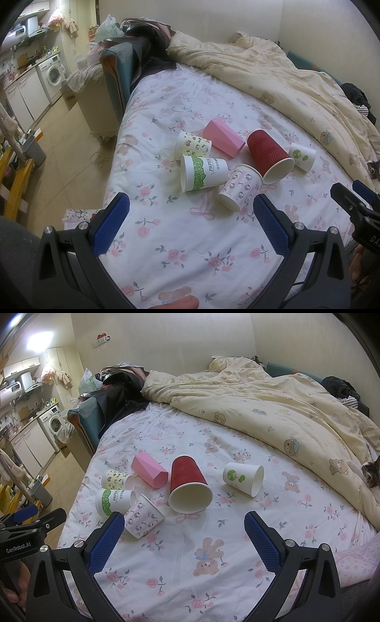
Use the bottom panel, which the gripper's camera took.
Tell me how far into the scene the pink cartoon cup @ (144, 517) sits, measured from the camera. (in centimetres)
Maybe 25.0 centimetres.

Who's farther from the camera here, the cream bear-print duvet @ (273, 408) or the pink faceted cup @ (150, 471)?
The cream bear-print duvet sits farther back.

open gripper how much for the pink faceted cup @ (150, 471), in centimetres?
About 5.9 centimetres across.

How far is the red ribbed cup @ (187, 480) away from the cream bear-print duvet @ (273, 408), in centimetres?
Estimated: 47.5 centimetres.

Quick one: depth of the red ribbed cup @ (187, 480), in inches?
Somewhere near 10.5 inches.

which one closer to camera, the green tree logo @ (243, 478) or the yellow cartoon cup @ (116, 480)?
Closer: the green tree logo

